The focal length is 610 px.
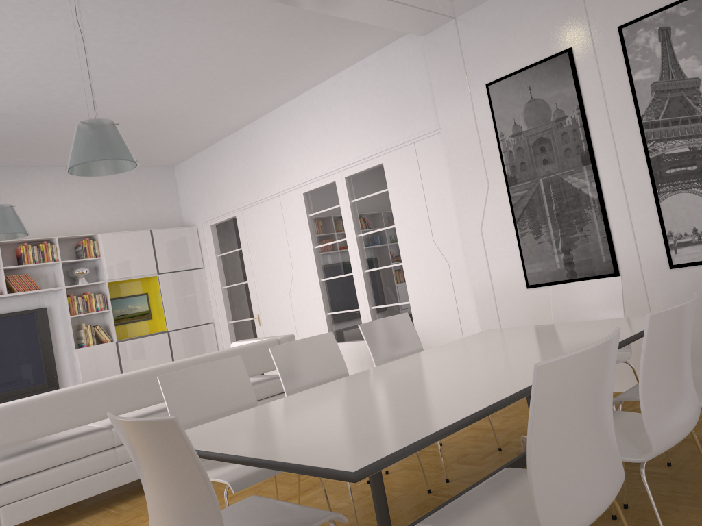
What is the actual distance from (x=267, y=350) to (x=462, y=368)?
8.82 feet

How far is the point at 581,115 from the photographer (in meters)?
4.63

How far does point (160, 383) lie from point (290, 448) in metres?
1.24

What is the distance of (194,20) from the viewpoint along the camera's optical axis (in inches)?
192

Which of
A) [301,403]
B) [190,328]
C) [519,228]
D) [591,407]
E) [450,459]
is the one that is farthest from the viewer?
[190,328]

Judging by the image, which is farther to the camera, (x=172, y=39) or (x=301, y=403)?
(x=172, y=39)

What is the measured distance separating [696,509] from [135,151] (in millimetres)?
7623

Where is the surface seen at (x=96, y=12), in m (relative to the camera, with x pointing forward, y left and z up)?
(4.48, 1.88, 1.75)

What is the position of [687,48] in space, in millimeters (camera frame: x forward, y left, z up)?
(4061, -2251, 1351)

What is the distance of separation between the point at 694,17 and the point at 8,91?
562 centimetres

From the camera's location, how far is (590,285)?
12.7ft

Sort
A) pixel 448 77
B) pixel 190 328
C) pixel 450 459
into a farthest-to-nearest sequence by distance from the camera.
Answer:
pixel 190 328, pixel 448 77, pixel 450 459

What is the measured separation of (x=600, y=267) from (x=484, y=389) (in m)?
2.82

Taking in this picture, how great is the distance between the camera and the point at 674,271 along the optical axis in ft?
14.0

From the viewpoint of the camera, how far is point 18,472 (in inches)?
148

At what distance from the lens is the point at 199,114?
7207 millimetres

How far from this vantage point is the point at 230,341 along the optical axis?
883 cm

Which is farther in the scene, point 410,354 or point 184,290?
point 184,290

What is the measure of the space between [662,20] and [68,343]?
738 centimetres

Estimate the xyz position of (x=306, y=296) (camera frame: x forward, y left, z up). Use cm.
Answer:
(749, 55, -58)

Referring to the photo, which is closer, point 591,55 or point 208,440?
point 208,440

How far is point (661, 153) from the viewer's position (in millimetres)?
4243

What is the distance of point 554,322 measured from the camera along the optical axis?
3965 mm
